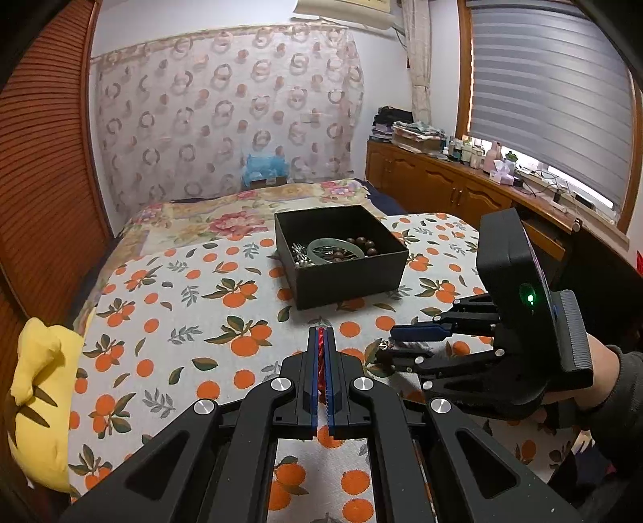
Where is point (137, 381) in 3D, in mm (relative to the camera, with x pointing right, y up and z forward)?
(-177, -103, 172)

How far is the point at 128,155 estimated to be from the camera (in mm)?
1377

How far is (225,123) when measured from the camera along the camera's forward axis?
5.266ft

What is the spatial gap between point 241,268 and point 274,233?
9.6cm

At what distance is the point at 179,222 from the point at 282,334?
3.736 ft

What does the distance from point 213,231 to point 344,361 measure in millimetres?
1060

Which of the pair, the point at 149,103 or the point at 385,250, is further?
the point at 149,103

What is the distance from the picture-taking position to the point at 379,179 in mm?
2132

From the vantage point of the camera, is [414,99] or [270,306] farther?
[414,99]

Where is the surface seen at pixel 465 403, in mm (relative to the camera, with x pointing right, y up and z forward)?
(87, -78, 115)

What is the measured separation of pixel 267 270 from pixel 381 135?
216.7cm

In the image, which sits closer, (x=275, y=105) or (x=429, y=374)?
(x=429, y=374)

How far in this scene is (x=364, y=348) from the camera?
226 mm

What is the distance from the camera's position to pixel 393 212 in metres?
1.222

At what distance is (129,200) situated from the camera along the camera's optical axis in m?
1.582

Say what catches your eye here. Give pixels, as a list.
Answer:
- green bangle [332,250]

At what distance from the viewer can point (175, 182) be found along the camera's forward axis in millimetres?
1699

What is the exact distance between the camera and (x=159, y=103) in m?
1.262
